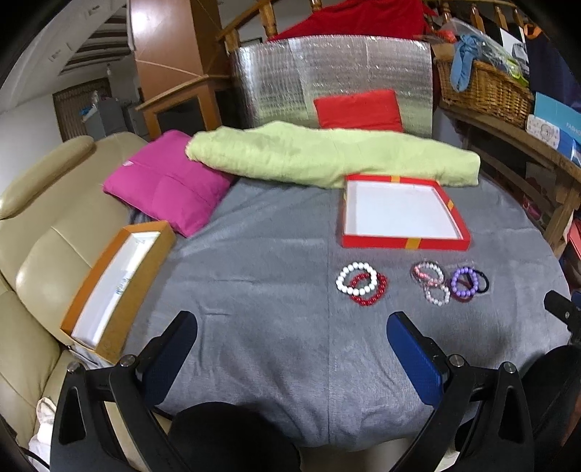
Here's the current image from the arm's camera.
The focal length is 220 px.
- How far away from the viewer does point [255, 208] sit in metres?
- 0.553 m
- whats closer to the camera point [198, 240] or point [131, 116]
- Point [198, 240]
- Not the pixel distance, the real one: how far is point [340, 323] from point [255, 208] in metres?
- 0.366 m
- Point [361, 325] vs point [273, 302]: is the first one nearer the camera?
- Yep
